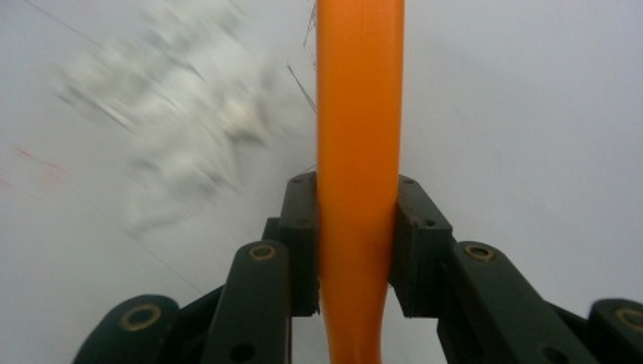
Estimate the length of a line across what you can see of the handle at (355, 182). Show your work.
Real size ≈ 2.2 cm
Opposite edges: (316, 182), (398, 182)
Size in pixels = 398 - 316 = 82 px
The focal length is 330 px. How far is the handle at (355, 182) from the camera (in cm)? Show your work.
Depth = focal length · real size / size in pixels = 330 · 2.2 / 82 = 8.9 cm
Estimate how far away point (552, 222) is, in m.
0.184
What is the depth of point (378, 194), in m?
0.086
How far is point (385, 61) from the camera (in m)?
0.080
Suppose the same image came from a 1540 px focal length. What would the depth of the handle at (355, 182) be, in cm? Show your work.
Depth = focal length · real size / size in pixels = 1540 · 2.2 / 82 = 41.3 cm
